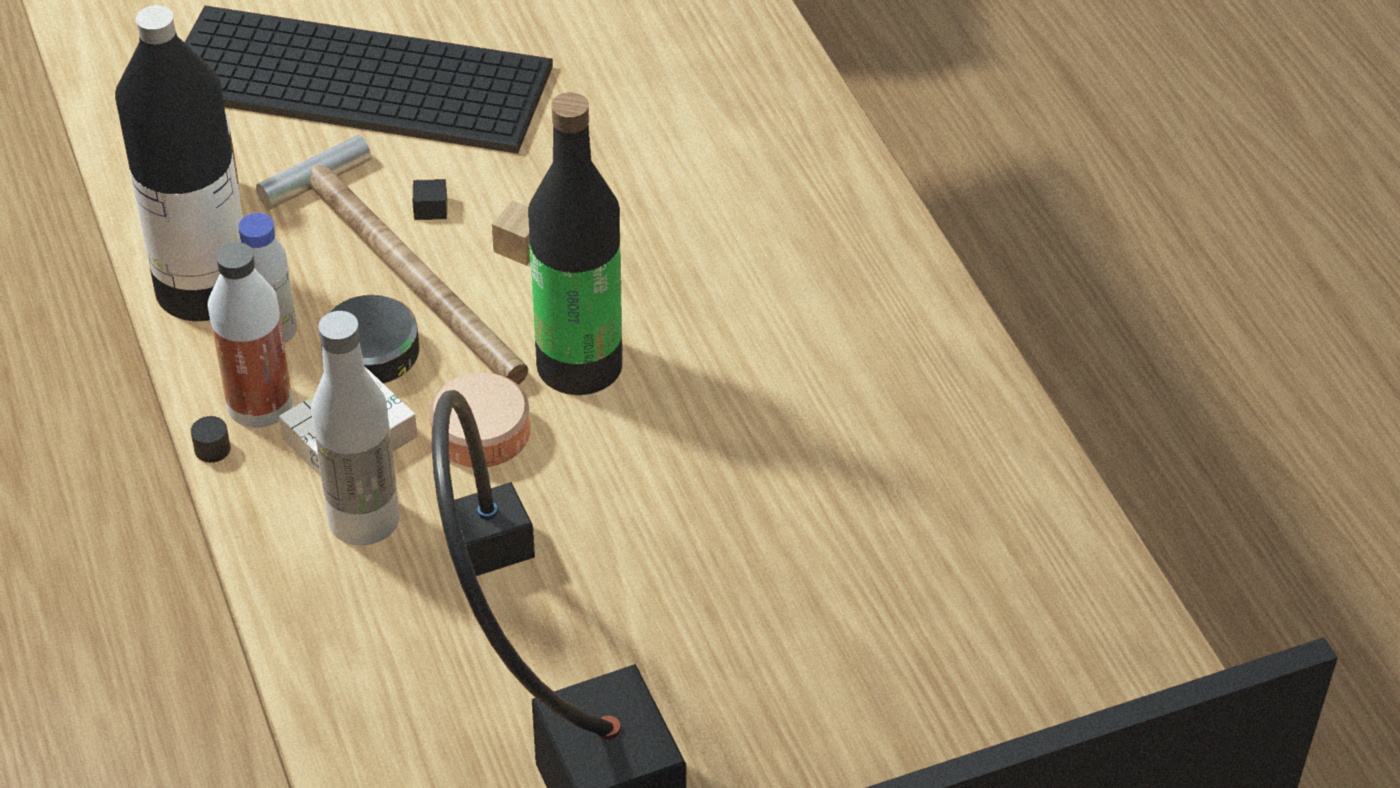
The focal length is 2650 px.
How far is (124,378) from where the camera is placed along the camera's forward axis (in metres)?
3.325

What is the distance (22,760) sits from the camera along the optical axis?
9.631 ft

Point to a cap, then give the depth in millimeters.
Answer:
(210,439), 2233 millimeters

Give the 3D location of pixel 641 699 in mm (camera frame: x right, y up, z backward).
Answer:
(-44, -228, -1978)

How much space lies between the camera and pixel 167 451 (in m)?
3.244

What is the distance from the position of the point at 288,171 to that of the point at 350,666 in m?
0.558

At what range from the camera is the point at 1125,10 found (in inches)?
150.79

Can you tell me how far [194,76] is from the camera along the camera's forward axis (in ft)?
7.192

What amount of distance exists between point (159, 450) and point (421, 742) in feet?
4.212

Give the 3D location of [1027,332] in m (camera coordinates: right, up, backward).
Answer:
(0.419, 0.079, -3.393)

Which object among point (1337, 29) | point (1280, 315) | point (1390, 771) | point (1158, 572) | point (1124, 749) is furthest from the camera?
point (1337, 29)

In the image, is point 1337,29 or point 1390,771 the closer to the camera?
point 1390,771

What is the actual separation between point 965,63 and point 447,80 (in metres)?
1.351

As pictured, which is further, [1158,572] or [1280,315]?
[1280,315]

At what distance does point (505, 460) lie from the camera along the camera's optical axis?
224.6cm

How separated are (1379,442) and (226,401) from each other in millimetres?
1595

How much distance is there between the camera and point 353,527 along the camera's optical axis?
217.3 centimetres

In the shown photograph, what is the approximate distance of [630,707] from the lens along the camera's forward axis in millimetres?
1973
